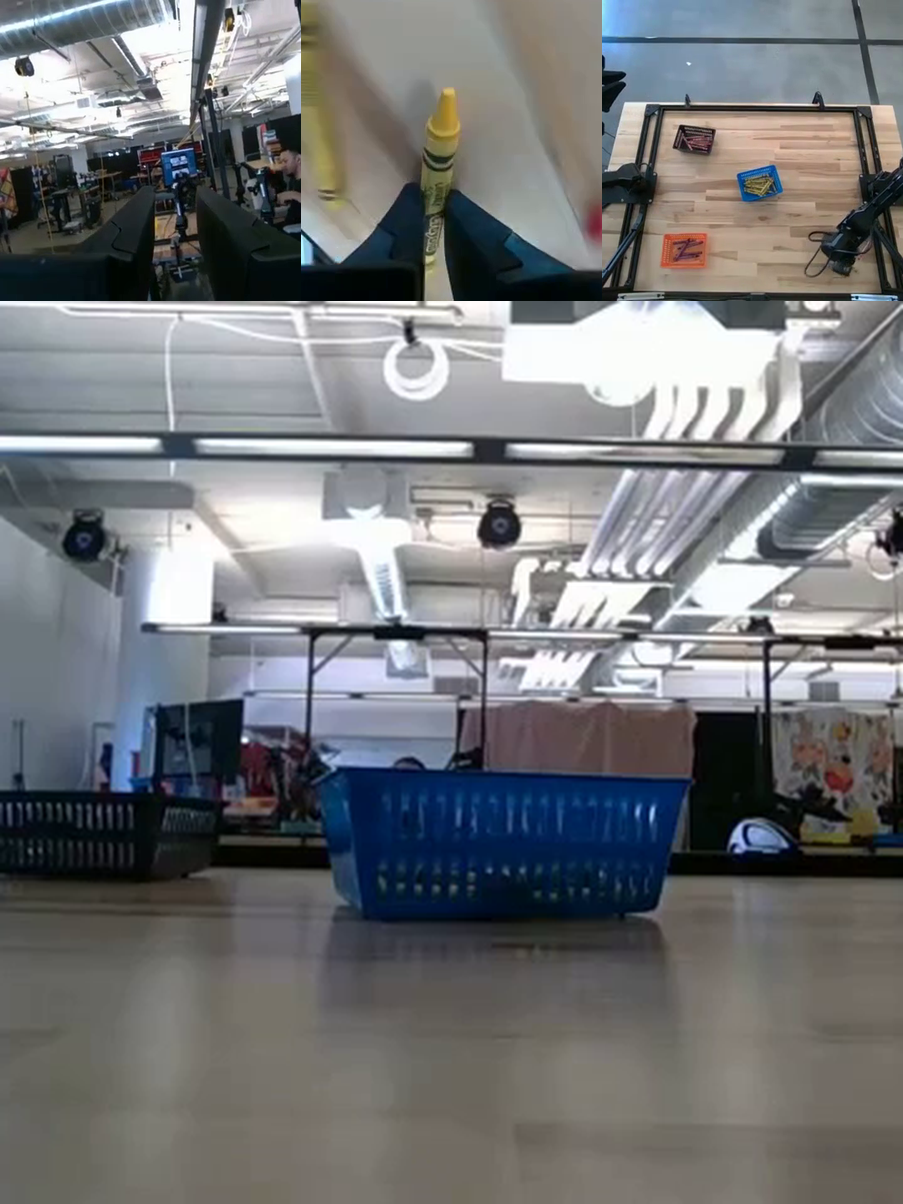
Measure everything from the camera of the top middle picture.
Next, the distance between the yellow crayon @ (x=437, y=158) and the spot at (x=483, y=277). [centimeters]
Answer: 3.5
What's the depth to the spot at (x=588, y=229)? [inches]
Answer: 4.1
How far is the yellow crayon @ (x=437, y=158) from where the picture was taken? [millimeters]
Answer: 92
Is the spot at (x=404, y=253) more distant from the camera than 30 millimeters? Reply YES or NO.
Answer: YES
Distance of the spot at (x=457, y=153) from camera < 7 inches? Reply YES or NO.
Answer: YES
